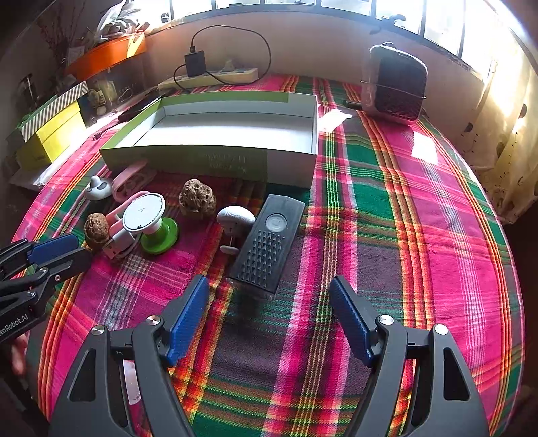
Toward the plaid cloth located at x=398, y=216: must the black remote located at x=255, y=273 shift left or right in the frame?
right
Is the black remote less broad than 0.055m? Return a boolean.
true
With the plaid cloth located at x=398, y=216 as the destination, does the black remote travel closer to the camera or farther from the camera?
farther
